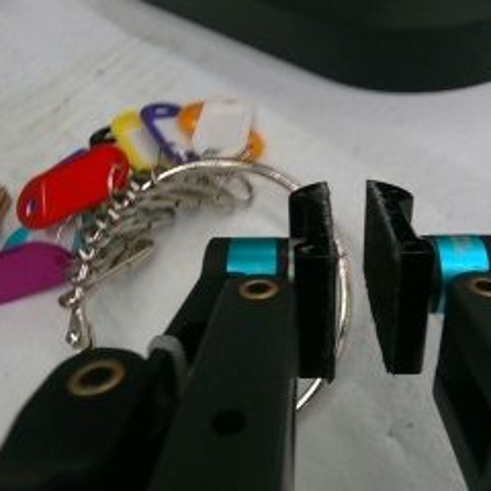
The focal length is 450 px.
A ruler laid along the tags would read about 44 mm.
Looking through the camera, the tags is about 152 mm away.
